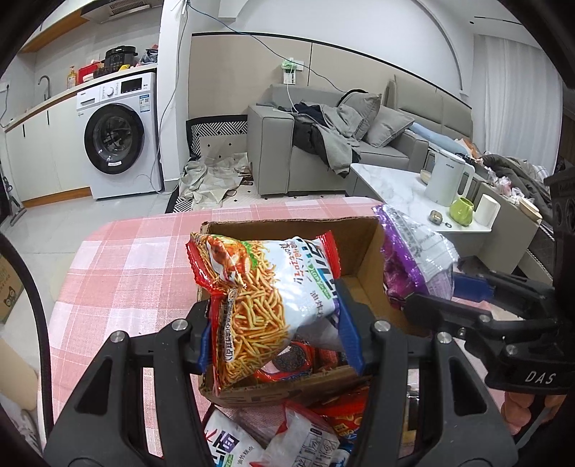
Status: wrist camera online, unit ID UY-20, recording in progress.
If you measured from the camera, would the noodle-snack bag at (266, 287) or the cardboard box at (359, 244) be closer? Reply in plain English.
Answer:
Of the noodle-snack bag at (266, 287) and the cardboard box at (359, 244), the camera is closer to the noodle-snack bag.
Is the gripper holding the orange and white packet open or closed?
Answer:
The gripper is closed around the packet.
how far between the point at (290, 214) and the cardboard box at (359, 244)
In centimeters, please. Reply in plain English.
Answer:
The point at (290, 214) and the cardboard box at (359, 244) are 20.3 cm apart.
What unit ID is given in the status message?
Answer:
UY-20
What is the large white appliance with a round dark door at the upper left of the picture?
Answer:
A washing machine.
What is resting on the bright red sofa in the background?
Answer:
The sofa is grey rather than red, and cushions and clothing are resting on it.
